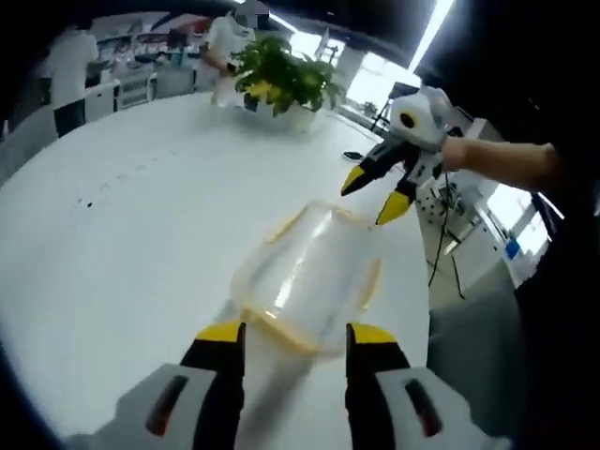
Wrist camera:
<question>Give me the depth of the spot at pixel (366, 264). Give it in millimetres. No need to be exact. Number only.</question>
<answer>310</answer>
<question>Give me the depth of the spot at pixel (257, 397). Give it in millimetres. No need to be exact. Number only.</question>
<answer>135</answer>
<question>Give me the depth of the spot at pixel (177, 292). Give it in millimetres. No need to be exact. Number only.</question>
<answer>178</answer>
